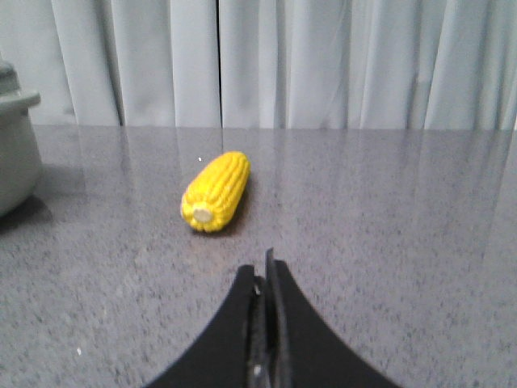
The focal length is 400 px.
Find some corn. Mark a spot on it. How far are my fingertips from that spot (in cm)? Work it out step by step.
Where the fingertips would meet: pixel (266, 293), depth: about 11.7 cm
Corn: pixel (212, 196), depth: about 36.1 cm
Ahead = object depth - fingertip depth = 36.1 - 11.7 = 24.4 cm
Right of the fingertips: about -4.2 cm
Down from the fingertips: about -2.2 cm
Straight-line distance = sqrt(ahead^2 + right^2 + down^2) = sqrt(24.4^2 + (-4.2)^2 + (-2.2)^2) = 24.9 cm
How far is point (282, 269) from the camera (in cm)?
10.7
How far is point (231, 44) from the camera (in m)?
0.72
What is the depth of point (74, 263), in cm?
33.0
